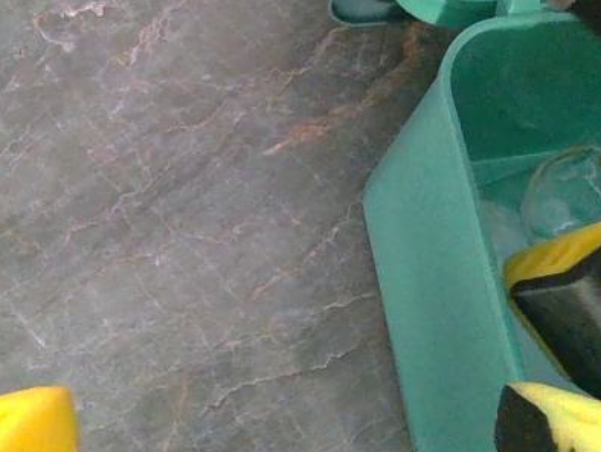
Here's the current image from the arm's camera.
Locate an open teal case and estimate the distance from the camera (centimeters).
Answer:
(415, 269), 21.7 cm
